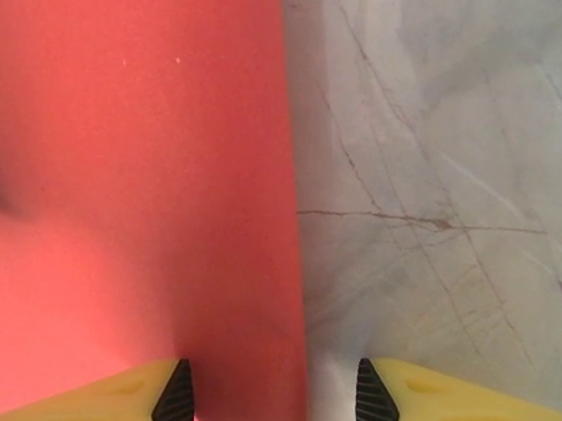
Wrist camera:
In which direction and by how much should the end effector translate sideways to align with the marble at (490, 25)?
2.9 centimeters right to line up with the marble at (490, 25).
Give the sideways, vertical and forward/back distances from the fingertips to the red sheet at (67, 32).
The move is 3.5 centimeters left, 5.8 centimeters up and 2.2 centimeters forward.
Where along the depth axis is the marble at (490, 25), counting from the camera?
6.9 centimeters, roughly.
